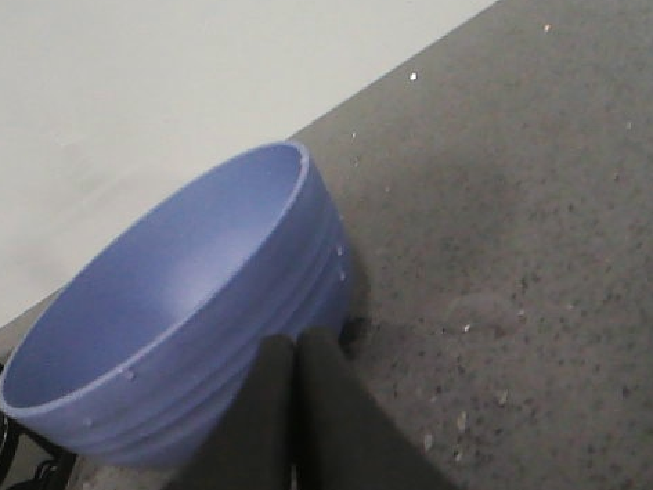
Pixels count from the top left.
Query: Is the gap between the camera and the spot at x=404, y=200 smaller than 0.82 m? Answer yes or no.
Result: Yes
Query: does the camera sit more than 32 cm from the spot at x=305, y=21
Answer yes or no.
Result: Yes
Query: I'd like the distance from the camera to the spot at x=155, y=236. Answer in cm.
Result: 33.2 cm.
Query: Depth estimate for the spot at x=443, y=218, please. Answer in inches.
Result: 12.2 in or so.
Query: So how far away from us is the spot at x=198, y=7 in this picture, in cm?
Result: Depth: 52.7 cm.
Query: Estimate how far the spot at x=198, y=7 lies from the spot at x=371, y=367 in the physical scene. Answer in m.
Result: Approximately 0.378 m.
